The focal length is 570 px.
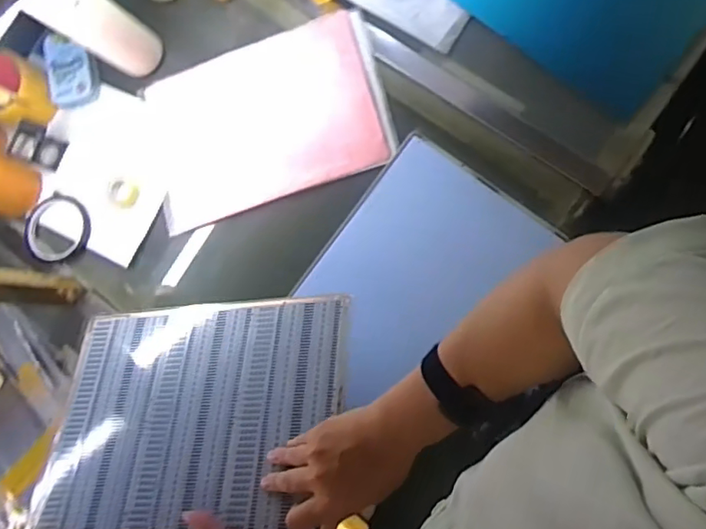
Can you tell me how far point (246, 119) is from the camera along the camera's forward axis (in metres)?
0.807

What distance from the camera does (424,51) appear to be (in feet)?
2.357

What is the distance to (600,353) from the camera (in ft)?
0.901

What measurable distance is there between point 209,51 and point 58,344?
44.8cm

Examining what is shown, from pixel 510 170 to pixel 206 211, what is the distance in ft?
1.315

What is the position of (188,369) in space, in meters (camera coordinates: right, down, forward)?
(-0.173, 0.113, 0.646)

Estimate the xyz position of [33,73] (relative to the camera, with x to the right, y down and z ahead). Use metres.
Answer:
(-0.415, -0.253, 0.818)

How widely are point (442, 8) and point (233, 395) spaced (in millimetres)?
527

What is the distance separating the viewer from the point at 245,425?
59.1 cm

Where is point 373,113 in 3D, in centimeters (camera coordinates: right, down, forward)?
(2.8, -19.2, 72.4)

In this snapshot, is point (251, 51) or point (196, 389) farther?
point (251, 51)

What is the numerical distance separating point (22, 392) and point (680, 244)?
0.757 metres

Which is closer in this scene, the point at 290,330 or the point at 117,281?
the point at 290,330

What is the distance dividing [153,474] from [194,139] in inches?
16.92

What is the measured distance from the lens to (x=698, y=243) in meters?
0.263

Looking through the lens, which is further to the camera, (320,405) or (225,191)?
(225,191)

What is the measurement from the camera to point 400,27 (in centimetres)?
72.8

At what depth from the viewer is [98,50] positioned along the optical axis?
758 mm

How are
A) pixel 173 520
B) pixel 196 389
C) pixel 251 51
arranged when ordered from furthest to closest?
pixel 251 51
pixel 196 389
pixel 173 520

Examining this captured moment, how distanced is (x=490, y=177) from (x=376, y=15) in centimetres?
26.2

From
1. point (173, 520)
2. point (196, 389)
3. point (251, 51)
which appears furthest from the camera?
point (251, 51)

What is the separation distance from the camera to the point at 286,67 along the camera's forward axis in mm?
789

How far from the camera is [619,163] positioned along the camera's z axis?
65.0cm
